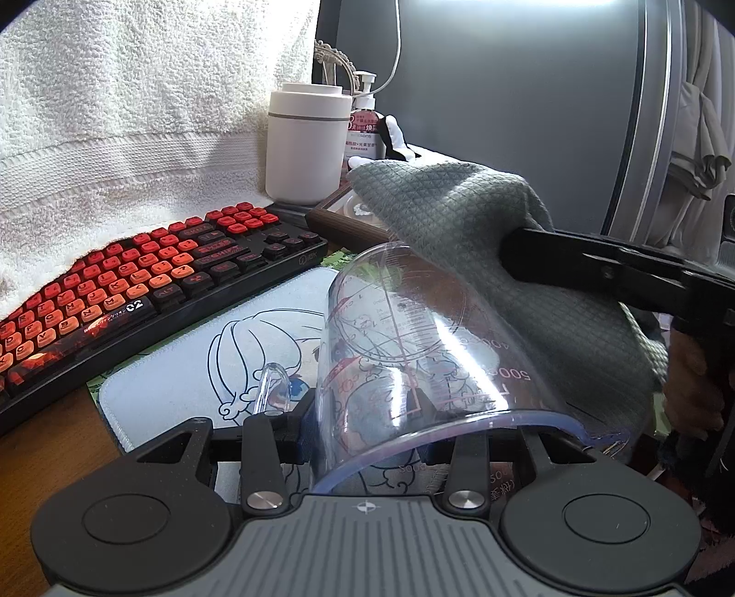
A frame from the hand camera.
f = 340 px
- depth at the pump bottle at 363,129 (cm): 40.4
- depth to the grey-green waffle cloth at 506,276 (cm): 12.2
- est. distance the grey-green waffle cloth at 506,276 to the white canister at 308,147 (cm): 28.8
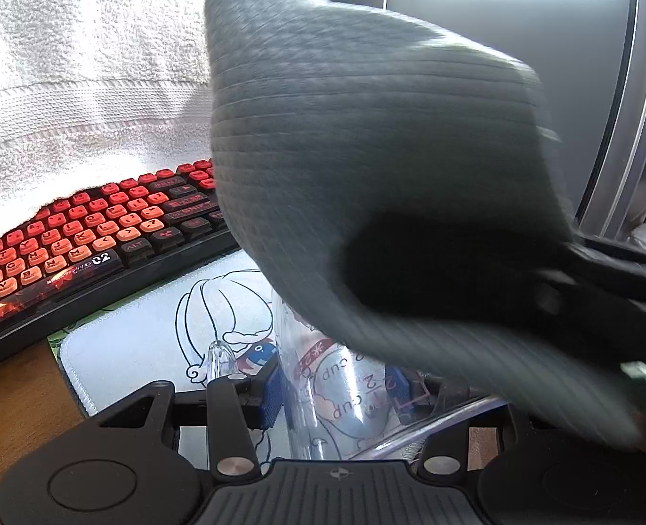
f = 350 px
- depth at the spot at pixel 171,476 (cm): 5.3
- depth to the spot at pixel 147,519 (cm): 4.2
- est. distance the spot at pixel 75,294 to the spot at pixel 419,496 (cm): 21.3
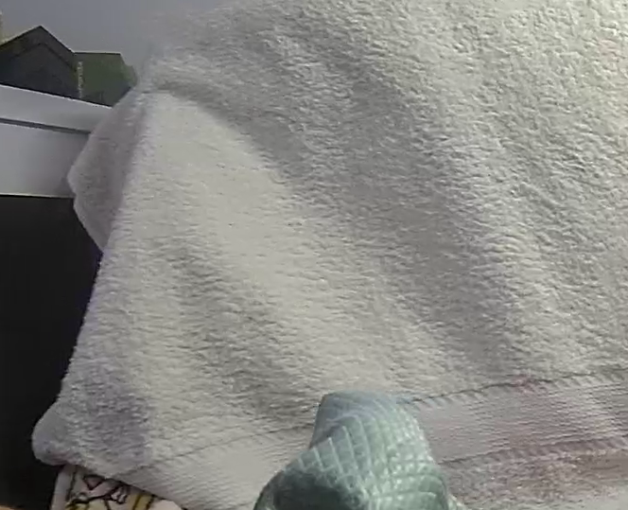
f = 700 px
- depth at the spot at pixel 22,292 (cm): 51.1
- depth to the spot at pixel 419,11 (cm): 41.3
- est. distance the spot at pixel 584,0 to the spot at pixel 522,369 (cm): 22.6
